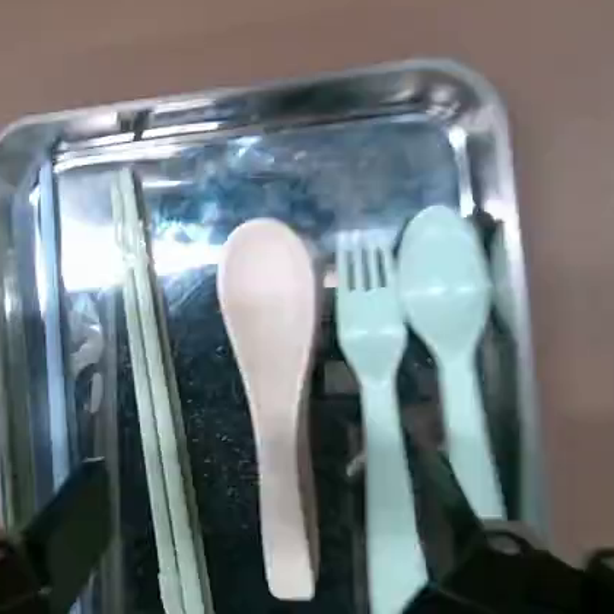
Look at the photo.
1. how far should the hand go to the side and up or down to be in front of the spoon at (441,263)
right 0.060 metres / up 0.050 metres
2. the depth at the spoon at (441,263)?
0.205 metres
